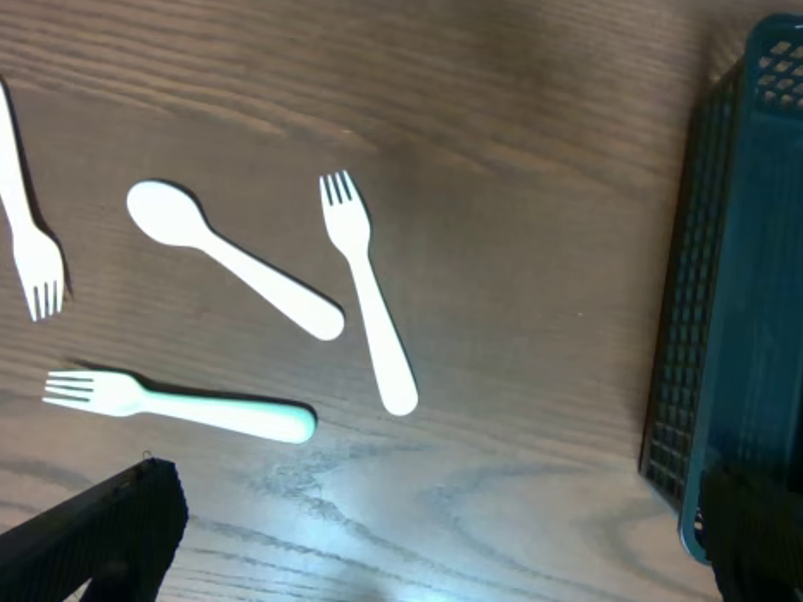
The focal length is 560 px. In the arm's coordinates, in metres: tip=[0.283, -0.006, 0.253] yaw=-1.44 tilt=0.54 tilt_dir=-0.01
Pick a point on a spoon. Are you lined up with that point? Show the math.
Spoon: pixel (165, 214)
Spot straight below the gripper: (399, 378)
Offset right in the image ~ -0.149 m
Offset up in the image ~ 0.102 m
Image right, in the arm's axes = (cos(yaw), sin(yaw)) = (cos(-1.44), sin(-1.44)) = (0.130, -0.991)
Image up, in the arm's axes = (-sin(yaw), cos(yaw)) = (0.991, 0.130)
Move = offset right * image right + offset up * image up = -0.149 * (0.130, -0.991) + 0.102 * (0.991, 0.130) = (0.082, 0.161) m
Goal = tip + move = (0.283, -0.006) + (0.082, 0.161) = (0.365, 0.155) m
Length of the move = sqrt(0.082**2 + 0.161**2) = 0.181 m
Lined up (within 0.02 m)? 0.181 >= 0.02, so no
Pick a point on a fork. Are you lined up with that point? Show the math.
Fork: pixel (40, 264)
Spot straight below the gripper: (399, 378)
Offset right in the image ~ -0.225 m
Offset up in the image ~ 0.069 m
Image right, in the arm's axes = (cos(yaw), sin(yaw)) = (cos(-1.44), sin(-1.44)) = (0.130, -0.991)
Image up, in the arm's axes = (-sin(yaw), cos(yaw)) = (0.991, 0.130)
Move = offset right * image right + offset up * image up = -0.225 * (0.130, -0.991) + 0.069 * (0.991, 0.130) = (0.039, 0.232) m
Goal = tip + move = (0.283, -0.006) + (0.039, 0.232) = (0.322, 0.226) m
Length of the move = sqrt(0.039**2 + 0.232**2) = 0.235 m
Lined up (within 0.02 m)? 0.235 >= 0.02, so no
